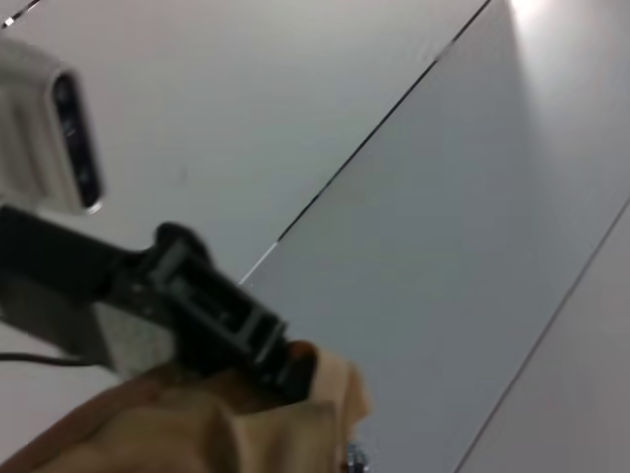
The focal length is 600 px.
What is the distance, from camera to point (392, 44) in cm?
91.2

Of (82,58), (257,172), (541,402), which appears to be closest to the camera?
(541,402)

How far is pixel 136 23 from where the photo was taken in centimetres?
68.6

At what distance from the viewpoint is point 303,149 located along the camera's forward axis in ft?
2.770

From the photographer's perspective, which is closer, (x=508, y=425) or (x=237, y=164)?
(x=508, y=425)

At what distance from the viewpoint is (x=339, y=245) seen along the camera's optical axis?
77.4 centimetres

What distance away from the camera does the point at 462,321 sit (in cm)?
61.5

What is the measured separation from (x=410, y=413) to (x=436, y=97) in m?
0.500

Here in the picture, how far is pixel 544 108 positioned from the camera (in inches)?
30.31

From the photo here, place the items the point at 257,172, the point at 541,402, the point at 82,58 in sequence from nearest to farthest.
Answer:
the point at 541,402 → the point at 82,58 → the point at 257,172

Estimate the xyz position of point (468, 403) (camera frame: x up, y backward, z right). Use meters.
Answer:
(-0.153, -0.555, 0.140)

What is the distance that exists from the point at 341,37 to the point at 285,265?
1.090 feet

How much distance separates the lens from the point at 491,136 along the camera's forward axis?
78.0cm

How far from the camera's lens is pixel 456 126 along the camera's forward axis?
828 mm

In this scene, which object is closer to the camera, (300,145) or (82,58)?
(82,58)

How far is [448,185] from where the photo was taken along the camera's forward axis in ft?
2.486

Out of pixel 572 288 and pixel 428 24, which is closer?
pixel 572 288

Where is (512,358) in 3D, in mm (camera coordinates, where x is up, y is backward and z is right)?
(-114, -564, 184)

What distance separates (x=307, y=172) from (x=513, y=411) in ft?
1.456

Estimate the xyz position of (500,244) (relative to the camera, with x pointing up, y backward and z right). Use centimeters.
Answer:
(-0.9, -65.6, 20.2)

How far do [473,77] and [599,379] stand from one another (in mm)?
512

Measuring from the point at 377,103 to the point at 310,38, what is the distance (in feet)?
0.496

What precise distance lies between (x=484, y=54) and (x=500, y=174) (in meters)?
0.272
